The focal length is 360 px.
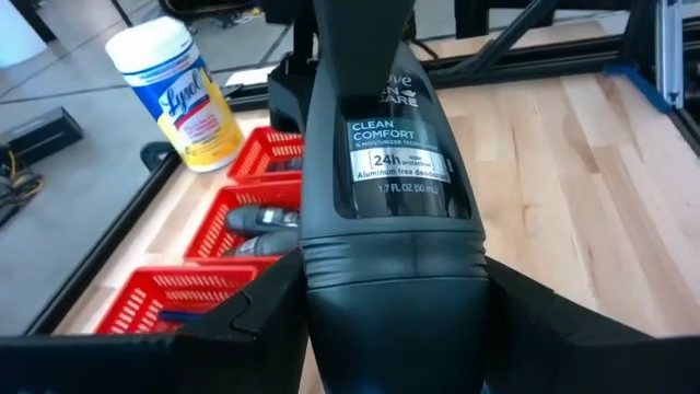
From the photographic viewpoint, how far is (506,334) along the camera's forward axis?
0.075 meters

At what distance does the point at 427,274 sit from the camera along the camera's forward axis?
0.074 meters

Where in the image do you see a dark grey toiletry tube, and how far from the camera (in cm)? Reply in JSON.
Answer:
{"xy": [399, 164], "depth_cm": 8.2}

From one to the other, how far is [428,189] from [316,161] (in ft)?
0.091

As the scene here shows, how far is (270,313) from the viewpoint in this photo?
6.5 cm

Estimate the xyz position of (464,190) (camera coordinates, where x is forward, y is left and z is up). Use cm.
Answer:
(8.6, -2.7, 0.2)

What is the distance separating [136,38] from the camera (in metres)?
0.449

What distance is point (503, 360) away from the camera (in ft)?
0.253

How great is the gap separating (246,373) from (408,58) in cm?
8.8

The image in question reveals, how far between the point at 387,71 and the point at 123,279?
492mm

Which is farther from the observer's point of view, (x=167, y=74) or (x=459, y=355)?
(x=167, y=74)

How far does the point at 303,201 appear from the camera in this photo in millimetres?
87

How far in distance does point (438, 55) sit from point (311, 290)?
2.279ft

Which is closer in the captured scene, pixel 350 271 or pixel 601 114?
pixel 350 271

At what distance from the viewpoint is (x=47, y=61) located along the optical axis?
147.87 inches

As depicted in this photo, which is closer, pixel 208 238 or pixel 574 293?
pixel 574 293

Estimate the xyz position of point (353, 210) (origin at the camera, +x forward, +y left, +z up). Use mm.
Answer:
(78, 0, -2)

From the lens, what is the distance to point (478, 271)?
0.079 metres
